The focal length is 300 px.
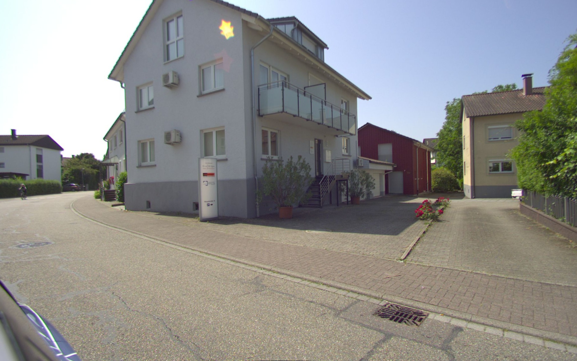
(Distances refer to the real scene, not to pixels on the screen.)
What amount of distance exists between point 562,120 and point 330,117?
947cm

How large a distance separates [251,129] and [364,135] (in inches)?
876

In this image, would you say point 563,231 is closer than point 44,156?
Yes

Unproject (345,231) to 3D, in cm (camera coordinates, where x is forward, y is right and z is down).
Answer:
(902, 185, 151)

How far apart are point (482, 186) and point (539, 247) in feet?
74.8

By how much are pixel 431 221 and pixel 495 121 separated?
21.3 meters

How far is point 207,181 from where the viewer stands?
36.7 feet

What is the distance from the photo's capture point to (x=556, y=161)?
23.3 feet

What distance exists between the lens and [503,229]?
28.9 ft

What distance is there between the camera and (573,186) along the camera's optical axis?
7231 millimetres

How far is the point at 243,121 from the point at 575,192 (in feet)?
32.8

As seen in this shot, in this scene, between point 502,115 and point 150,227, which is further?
point 502,115

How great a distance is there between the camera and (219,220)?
38.4ft

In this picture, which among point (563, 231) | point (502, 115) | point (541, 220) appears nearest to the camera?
point (563, 231)

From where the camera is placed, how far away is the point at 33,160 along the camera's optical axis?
58594mm

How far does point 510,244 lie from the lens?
6594 millimetres

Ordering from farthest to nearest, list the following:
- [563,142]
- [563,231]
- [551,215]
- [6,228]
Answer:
[6,228] → [551,215] → [563,231] → [563,142]

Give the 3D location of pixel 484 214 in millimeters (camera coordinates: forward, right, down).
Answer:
(12678, 8486, 1436)

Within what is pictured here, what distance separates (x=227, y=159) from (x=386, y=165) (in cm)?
1812

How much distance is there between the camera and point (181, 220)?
1221 cm

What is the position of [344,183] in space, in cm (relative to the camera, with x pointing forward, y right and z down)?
(1920, 388, 27)

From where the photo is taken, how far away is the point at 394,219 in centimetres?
1113
